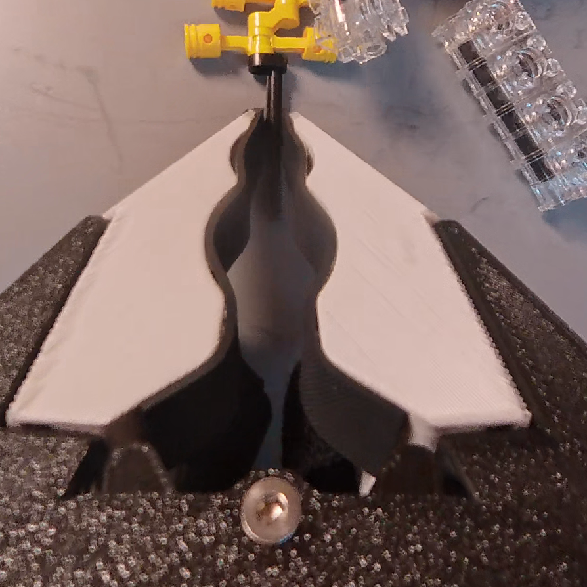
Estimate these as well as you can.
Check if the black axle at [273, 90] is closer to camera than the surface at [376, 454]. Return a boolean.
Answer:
false
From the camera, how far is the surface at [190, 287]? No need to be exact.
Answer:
Depth: 8 cm.
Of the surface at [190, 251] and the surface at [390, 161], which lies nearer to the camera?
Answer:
The surface at [190, 251], it seems.
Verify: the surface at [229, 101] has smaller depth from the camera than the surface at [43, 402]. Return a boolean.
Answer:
false
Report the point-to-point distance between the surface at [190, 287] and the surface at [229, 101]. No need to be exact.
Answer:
Approximately 8 cm.
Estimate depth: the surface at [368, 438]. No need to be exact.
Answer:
Somewhere near 8 cm.
